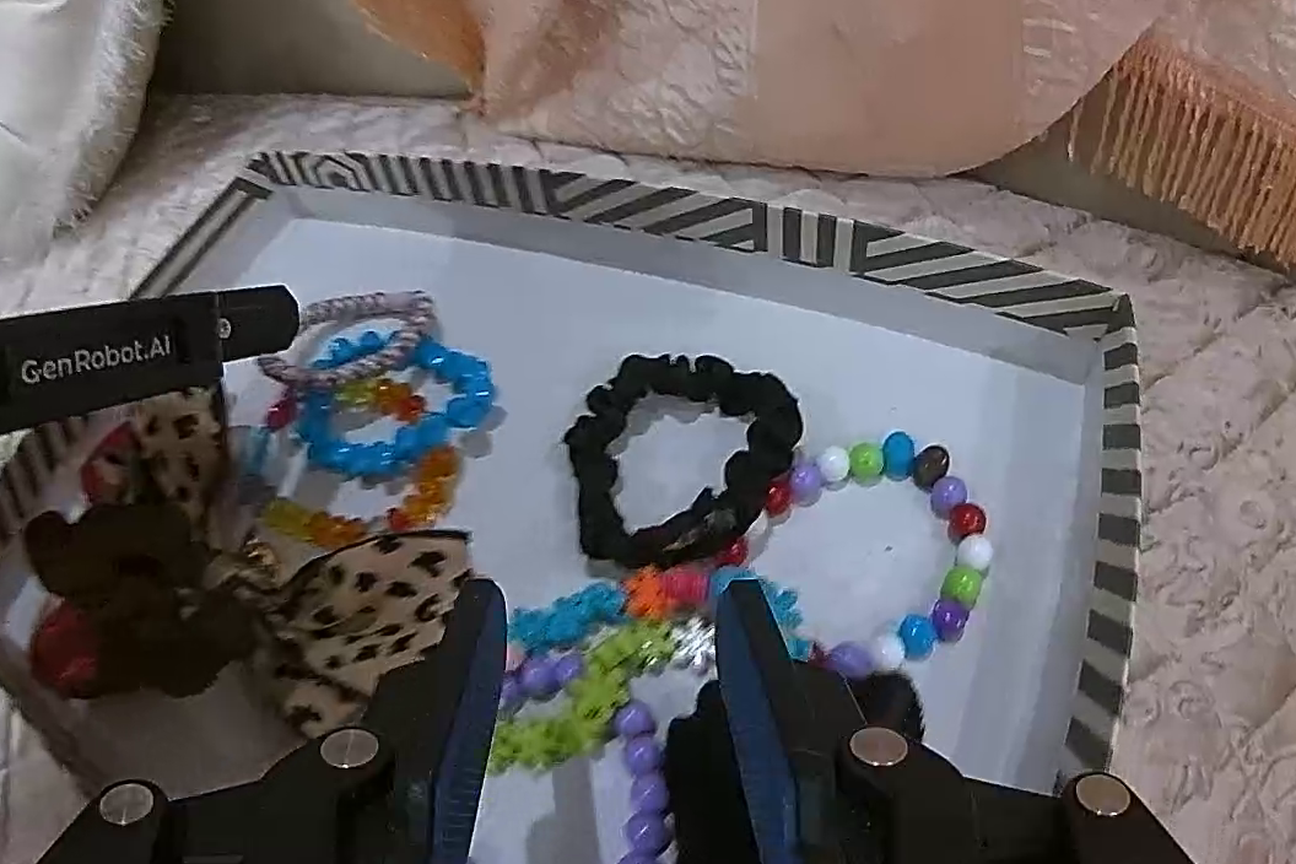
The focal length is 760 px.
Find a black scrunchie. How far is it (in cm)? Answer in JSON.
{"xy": [717, 518], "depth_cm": 17.5}
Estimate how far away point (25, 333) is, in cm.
10.0
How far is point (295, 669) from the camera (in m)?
0.180
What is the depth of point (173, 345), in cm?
13.1
